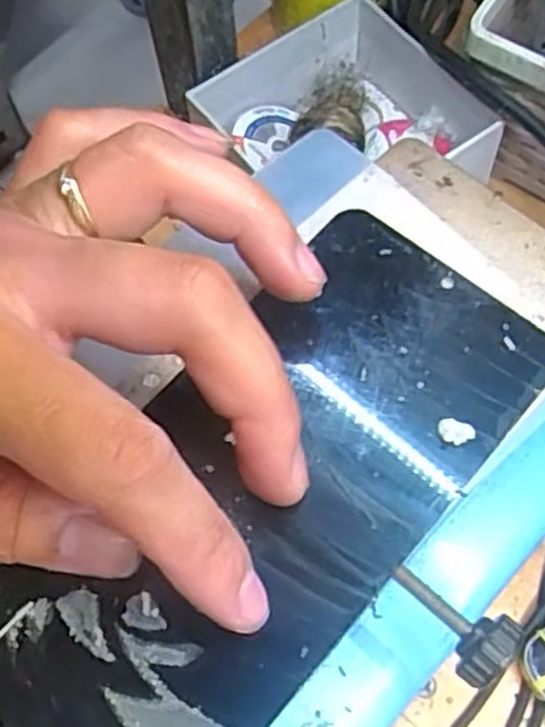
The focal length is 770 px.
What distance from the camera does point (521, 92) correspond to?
0.321 m

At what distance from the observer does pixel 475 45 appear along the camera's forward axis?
0.316 m

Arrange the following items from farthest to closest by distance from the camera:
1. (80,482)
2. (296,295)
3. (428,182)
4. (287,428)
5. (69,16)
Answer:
(69,16) → (428,182) → (296,295) → (287,428) → (80,482)

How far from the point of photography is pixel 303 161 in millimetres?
221

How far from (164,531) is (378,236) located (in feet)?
0.336

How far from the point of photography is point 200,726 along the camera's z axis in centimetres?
15.8

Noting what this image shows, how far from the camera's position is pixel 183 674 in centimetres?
16.3

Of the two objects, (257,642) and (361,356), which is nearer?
(257,642)

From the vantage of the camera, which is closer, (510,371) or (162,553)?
(162,553)

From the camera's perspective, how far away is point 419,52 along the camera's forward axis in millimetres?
358

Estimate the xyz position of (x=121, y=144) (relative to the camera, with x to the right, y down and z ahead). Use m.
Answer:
(-0.033, -0.047, 0.172)

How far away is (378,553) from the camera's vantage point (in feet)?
0.568

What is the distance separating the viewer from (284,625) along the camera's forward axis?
167 millimetres

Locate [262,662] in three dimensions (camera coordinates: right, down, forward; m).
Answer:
(-0.002, 0.065, 0.163)

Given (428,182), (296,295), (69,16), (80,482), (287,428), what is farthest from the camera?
(69,16)

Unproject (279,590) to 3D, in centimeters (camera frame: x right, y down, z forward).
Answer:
(0.1, 5.1, 17.0)

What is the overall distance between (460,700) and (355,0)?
1.016 feet

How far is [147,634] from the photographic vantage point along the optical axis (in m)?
0.167

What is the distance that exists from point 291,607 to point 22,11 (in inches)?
59.27

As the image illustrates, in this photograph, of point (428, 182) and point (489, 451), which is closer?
point (489, 451)

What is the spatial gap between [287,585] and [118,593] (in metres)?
0.039

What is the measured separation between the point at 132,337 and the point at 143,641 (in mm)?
67

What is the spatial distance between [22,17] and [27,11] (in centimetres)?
1.8
